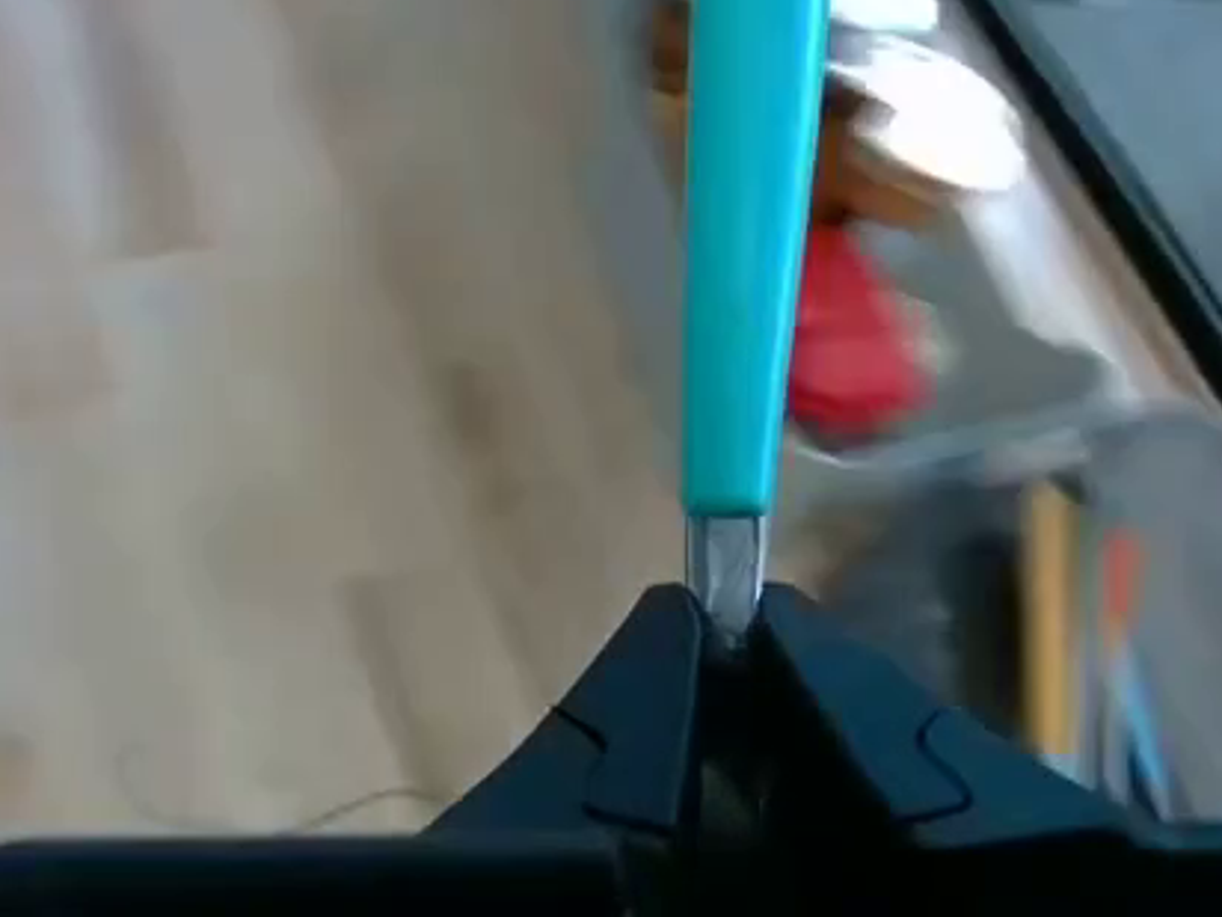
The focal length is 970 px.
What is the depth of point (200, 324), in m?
0.317
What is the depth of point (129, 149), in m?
0.334
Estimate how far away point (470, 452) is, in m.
0.329
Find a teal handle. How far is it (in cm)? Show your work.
Position in the image: (748, 4)
Opposite edges: (686, 228), (805, 233)
Size in the image = sqrt((805 - 686)**2 + (233 - 228)**2) = 119 px
True size ~ 1.2 cm
Depth = focal length * true size / size in the image = 970 * 1.2 / 119 = 9.8 cm
